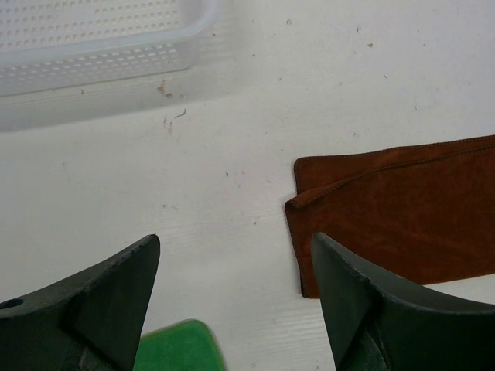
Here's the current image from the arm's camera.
Q: fingers to the bright green towel located at (182, 347) how far
Options: 0.213 m | 0.405 m
A: 0.213 m
Q: Tell me the sideways offset of the brown towel located at (411, 209) relative to the end effector.
Options: left by 0.186 m | right by 0.186 m
A: right by 0.186 m
Q: What's the approach distance from the fingertips to the brown towel located at (411, 209)?
Options: 0.123 m | 0.180 m | 0.265 m
A: 0.123 m
